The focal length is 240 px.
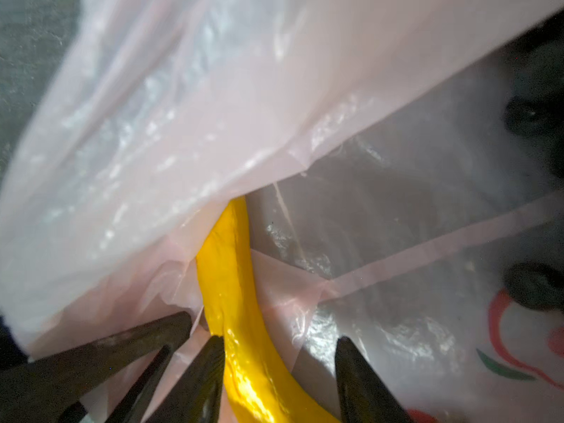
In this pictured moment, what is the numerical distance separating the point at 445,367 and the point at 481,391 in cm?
1.7

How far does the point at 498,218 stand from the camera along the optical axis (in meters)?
0.11

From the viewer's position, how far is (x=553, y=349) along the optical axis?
0.10 meters

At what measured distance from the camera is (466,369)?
0.11 m

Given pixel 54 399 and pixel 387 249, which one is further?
pixel 387 249

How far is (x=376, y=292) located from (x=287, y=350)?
0.06 m

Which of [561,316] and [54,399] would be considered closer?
[54,399]

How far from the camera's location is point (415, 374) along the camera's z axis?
4.61 inches

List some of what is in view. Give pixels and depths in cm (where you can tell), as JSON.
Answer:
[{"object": "plastic bag", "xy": [161, 121]}, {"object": "yellow banana", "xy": [227, 279], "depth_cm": 12.2}]

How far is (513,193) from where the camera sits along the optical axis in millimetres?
105

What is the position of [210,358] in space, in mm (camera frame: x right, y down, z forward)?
(-23, 45, 77)

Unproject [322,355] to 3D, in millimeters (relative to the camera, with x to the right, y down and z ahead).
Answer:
(22, 73, 128)

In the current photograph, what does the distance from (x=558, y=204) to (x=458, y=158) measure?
0.04 m

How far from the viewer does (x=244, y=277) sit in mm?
125

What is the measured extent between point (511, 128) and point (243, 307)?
14.6cm

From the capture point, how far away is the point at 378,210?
12.0 centimetres

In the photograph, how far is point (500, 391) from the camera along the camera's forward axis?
10.9 centimetres
